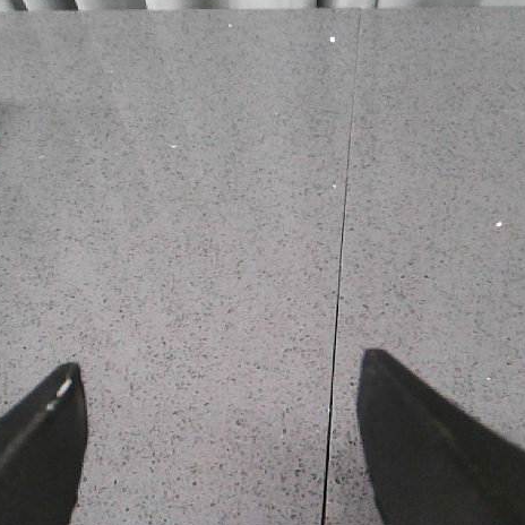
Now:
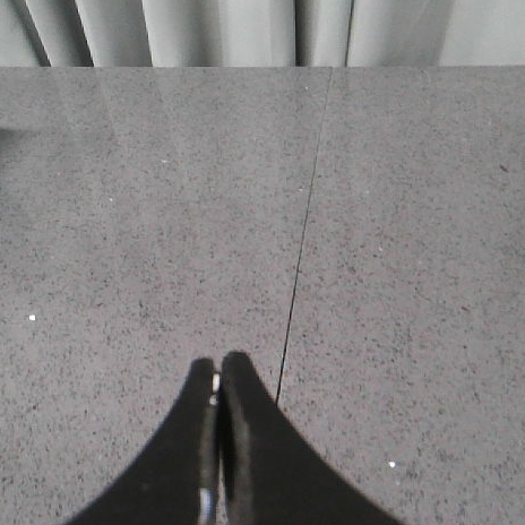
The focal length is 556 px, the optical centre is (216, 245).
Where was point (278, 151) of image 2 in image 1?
[305, 130]
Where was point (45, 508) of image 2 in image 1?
out of view
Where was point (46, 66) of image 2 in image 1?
[22, 10]
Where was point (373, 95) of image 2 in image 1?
[413, 50]
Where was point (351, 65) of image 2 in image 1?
[383, 6]
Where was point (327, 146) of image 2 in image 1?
[362, 124]
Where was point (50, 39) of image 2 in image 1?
out of view
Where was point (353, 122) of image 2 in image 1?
[391, 89]
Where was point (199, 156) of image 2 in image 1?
[213, 139]
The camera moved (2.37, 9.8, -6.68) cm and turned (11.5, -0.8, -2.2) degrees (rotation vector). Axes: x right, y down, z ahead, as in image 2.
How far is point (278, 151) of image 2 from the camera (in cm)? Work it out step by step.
Match in image 1: (305, 130)
Lens distortion: small
Without the rotation = (305, 130) rotated by (-11.5, 0.8, 2.2) degrees = (313, 247)
Parallax in y = 247 - 151 = 96 px
Pixels from centre = 247 - 245 = 2 px
Depth = (focal length × move down - pixels from centre × move ahead) / parallax = (556 × 9.8 - 2 × (-6.68)) / 96 = (5448.8 - (-13.36)) / 96 = 5462.16 / 96 = 56.9 cm
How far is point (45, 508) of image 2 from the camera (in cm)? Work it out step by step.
Match in image 1: out of view, so can't triangulate
Depth by eye ≈ 33.8 cm
